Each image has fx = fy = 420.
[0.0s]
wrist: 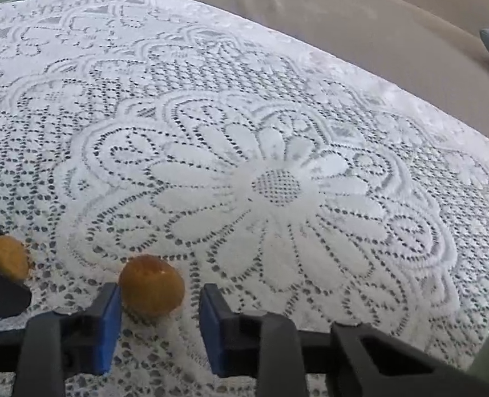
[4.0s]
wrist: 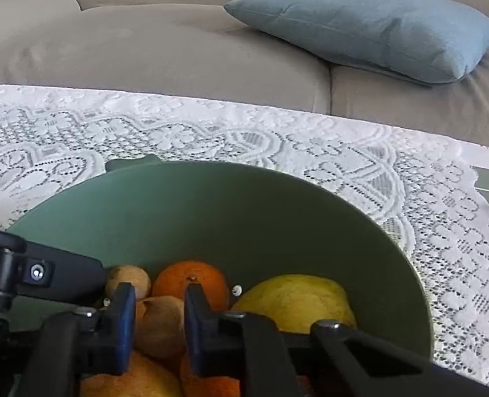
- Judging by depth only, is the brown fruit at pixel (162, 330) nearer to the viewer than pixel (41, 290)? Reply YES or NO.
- NO
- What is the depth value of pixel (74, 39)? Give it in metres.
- 0.740 meters
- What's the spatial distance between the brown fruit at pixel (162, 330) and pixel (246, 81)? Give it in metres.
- 0.507 meters
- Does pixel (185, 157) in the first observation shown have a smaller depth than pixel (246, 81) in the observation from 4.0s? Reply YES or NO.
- YES
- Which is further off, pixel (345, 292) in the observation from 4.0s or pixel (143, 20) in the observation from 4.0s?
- Pixel (143, 20) in the observation from 4.0s
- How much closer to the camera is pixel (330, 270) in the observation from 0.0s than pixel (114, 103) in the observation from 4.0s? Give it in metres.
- 0.285 meters
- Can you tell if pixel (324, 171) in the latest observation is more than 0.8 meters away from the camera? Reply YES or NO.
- NO
